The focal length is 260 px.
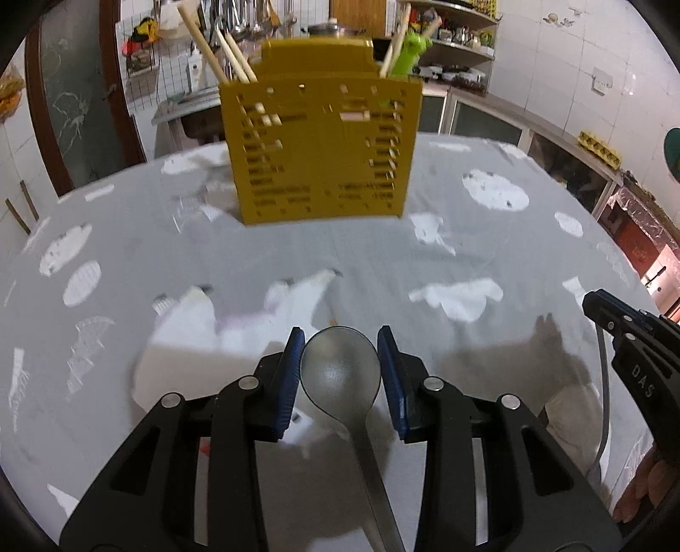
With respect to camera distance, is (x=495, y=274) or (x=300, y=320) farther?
(x=495, y=274)

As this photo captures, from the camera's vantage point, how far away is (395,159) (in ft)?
0.668

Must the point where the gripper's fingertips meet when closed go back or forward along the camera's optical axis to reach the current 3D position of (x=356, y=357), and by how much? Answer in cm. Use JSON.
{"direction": "back", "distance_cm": 2.5}

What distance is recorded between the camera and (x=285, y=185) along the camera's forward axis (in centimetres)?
20.9

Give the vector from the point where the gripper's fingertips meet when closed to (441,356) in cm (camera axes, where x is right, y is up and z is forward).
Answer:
(6.4, -1.9, 2.0)

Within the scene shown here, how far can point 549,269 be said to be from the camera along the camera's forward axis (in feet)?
0.663

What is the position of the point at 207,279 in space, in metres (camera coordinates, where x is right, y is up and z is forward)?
(-0.104, -0.007, 0.187)

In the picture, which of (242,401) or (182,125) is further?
(182,125)

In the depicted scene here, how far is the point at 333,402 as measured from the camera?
0.314 feet

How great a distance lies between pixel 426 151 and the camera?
0.350m

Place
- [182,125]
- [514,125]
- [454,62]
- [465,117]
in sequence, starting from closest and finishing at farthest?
[182,125] → [514,125] → [465,117] → [454,62]

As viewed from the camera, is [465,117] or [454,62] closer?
[465,117]

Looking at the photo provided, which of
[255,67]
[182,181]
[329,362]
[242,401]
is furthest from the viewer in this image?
[182,181]

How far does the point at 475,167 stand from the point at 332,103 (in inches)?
10.66

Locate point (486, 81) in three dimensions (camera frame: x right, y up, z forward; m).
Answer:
(1.089, 1.405, 1.340)

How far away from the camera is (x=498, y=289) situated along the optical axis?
18.6 centimetres

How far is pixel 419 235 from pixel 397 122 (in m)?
0.099

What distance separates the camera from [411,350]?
0.505 ft

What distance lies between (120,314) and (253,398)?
7.10 inches

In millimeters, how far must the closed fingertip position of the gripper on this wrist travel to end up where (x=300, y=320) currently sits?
44

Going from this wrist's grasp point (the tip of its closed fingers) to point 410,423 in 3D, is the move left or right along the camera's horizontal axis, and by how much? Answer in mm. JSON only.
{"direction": "right", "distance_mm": 19}

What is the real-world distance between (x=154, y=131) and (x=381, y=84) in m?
1.507

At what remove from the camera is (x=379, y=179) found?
0.710 ft

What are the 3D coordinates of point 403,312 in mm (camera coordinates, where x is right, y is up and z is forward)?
(43, -29, 172)

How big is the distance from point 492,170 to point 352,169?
0.267 metres

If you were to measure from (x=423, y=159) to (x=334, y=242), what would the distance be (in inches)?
8.31

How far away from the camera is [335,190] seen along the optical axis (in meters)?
0.218
